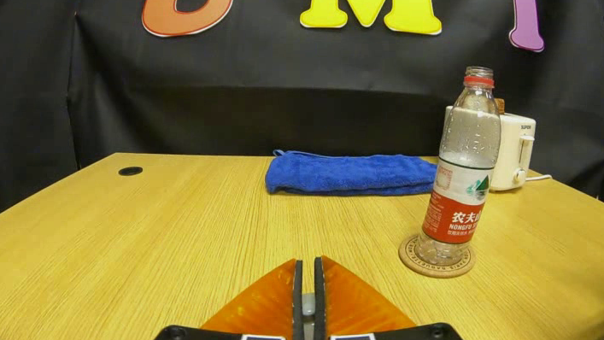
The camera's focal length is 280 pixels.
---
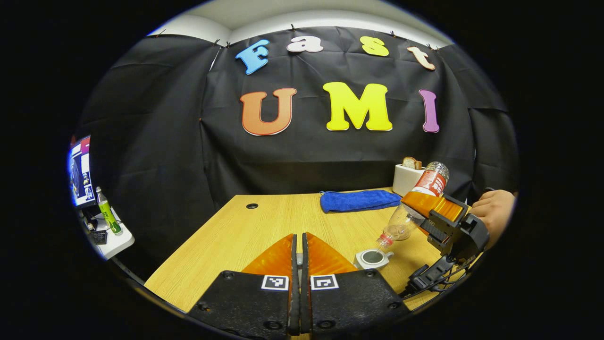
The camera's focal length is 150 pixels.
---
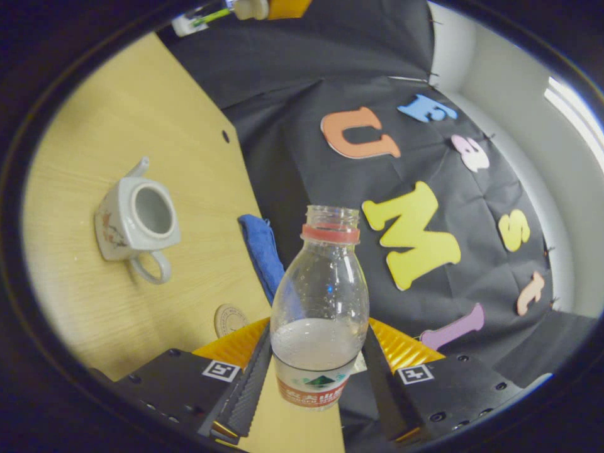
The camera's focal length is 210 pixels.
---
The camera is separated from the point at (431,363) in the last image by 58 mm.
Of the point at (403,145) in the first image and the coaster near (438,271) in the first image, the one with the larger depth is the point at (403,145) in the first image.
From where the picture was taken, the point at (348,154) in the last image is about 740 mm away.
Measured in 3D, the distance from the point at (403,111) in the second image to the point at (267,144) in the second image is 748 mm.
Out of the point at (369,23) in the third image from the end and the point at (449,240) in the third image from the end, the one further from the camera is the point at (369,23) in the third image from the end.
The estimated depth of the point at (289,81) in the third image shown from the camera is 795 mm.
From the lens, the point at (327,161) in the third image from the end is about 533 mm away.
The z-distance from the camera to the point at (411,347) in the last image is 82 mm.
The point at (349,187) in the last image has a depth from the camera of 699 mm.
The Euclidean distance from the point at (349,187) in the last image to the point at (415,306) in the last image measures 536 mm.
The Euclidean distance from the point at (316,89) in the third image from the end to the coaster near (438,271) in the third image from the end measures 483 mm.
